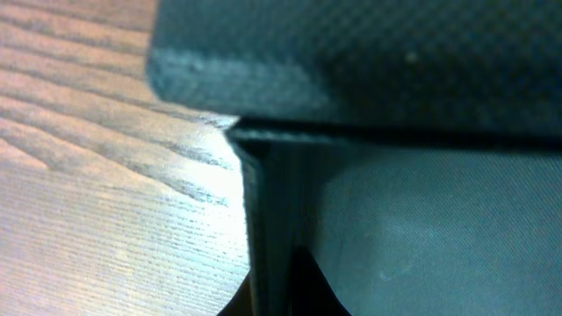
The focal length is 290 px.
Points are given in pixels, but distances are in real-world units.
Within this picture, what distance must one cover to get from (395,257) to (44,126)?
0.169 metres

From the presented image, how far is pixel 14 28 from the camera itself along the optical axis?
0.116 meters

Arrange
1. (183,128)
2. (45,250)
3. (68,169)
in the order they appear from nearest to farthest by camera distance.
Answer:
1. (183,128)
2. (68,169)
3. (45,250)

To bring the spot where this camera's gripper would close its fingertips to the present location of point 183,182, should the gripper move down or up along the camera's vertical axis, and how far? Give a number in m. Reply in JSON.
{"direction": "up", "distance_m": 0.023}

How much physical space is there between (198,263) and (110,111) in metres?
0.083

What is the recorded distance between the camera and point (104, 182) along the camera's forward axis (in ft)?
0.450

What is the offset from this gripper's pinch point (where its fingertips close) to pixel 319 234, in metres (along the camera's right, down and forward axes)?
(0.016, -0.001, 0.027)

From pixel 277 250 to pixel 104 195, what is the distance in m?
0.112

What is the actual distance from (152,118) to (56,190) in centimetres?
7.4

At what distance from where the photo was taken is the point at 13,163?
0.144 meters

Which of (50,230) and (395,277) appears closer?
(395,277)

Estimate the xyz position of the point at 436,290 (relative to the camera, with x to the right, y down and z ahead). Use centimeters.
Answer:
(6.6, 5.6, 12.1)

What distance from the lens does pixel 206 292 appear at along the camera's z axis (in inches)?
5.97

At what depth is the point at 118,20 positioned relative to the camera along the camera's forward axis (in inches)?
4.21

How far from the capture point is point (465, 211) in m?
0.105

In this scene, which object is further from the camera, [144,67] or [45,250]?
[45,250]

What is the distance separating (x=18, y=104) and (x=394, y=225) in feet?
0.573

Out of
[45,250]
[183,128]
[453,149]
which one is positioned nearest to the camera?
[453,149]

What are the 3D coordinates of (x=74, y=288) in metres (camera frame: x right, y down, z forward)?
(-0.127, 0.079, 0.172)

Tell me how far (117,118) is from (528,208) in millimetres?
163

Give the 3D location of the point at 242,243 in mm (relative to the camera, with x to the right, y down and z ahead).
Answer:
(-19, 40, 135)

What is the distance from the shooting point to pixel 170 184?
0.130 metres

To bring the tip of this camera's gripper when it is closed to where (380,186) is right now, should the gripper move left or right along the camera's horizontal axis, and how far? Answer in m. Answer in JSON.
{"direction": "right", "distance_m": 0.038}

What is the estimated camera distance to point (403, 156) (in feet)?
0.335

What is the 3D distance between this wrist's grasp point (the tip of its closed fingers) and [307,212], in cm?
2.7

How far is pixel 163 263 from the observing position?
0.150 meters

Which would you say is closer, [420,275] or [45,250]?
[420,275]
